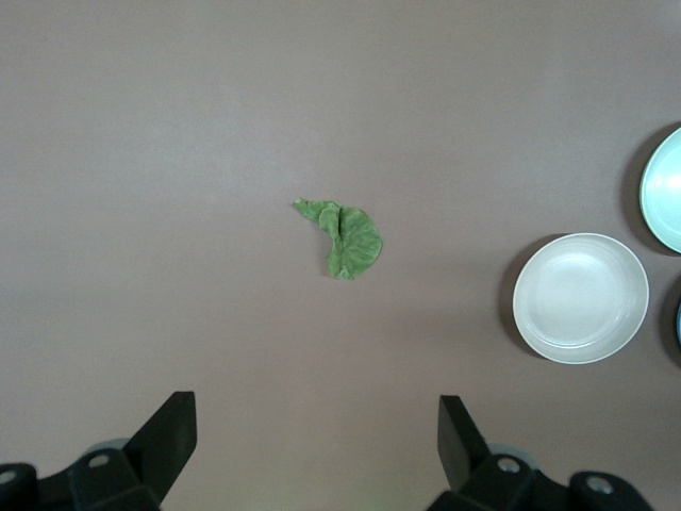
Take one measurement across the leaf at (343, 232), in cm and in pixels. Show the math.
Real size ≈ 11.6 cm
Edges: (326, 200), (363, 270)
Apparent size = √((363 − 326)² + (270 − 200)²) = 79 px
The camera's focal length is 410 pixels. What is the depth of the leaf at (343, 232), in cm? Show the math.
Depth = focal length × real size ÷ apparent size = 410 × 11.6 ÷ 79 = 60.2 cm
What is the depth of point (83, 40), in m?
0.59
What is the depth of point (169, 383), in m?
0.65
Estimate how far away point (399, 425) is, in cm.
65.3
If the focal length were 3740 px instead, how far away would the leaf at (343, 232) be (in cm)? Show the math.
Depth = focal length × real size ÷ apparent size = 3740 × 11.6 ÷ 79 = 549.2 cm
